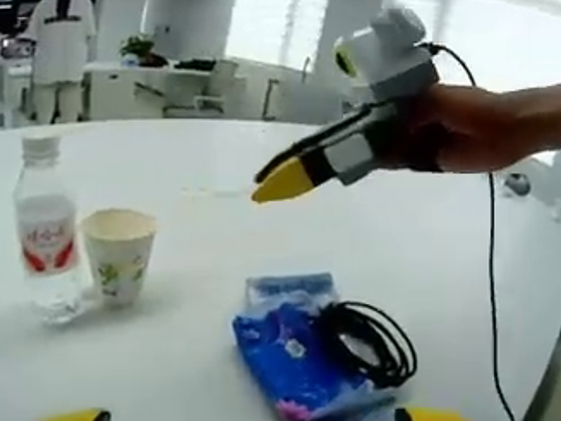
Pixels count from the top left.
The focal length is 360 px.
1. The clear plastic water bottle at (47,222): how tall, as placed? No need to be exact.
170 mm.
